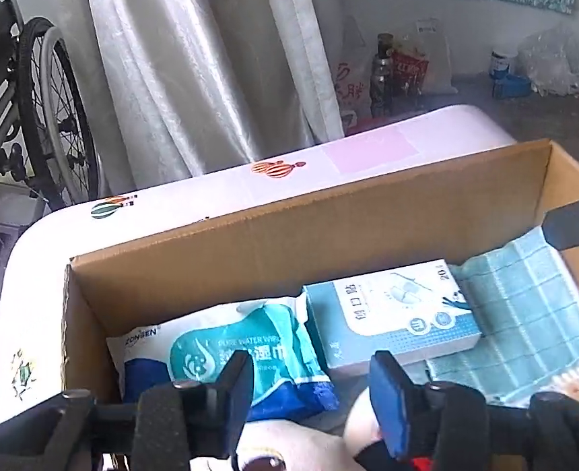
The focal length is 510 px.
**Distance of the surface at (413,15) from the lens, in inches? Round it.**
approximately 57 inches

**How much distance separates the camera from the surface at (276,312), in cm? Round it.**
approximately 33 centimetres

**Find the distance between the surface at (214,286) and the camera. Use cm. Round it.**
approximately 34 centimetres

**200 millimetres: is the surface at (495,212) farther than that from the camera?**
yep

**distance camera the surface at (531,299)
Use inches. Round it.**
approximately 14 inches

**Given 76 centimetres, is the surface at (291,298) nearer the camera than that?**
yep

